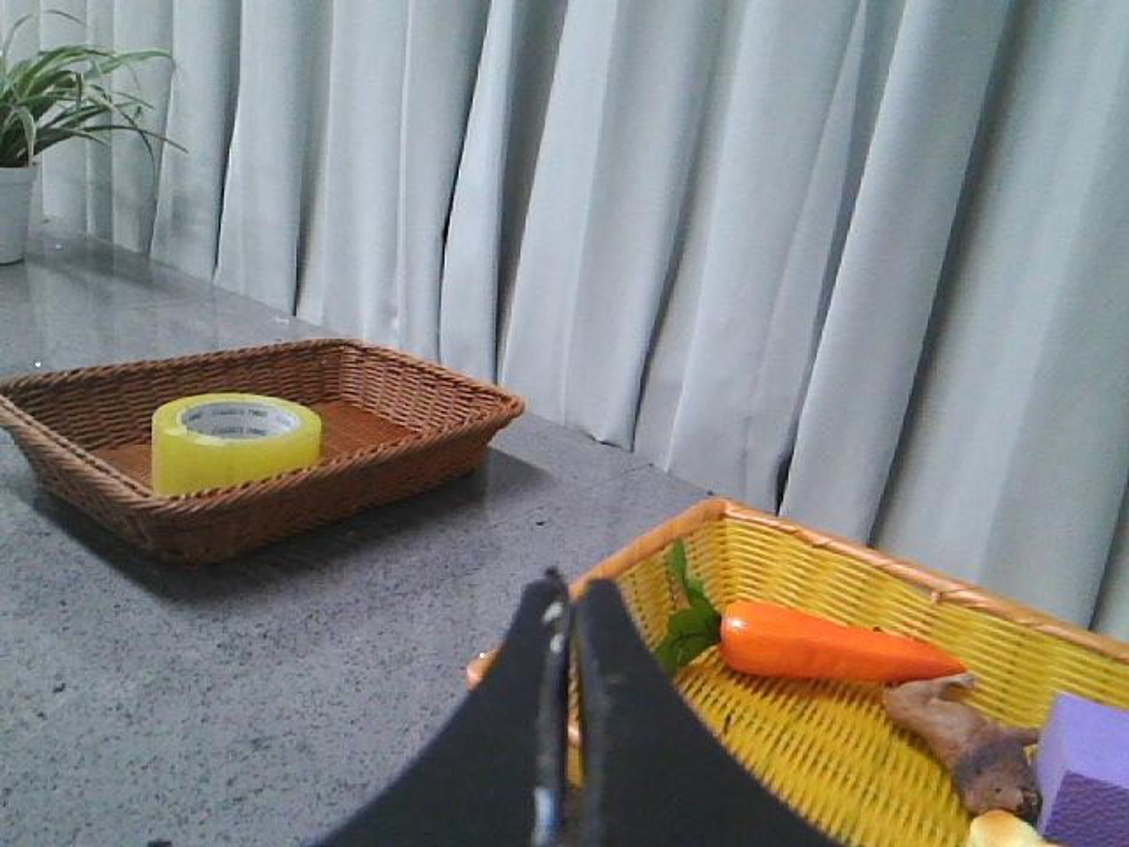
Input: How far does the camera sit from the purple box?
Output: around 38.2 cm
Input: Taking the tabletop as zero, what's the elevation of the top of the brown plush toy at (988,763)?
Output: around 3.7 cm
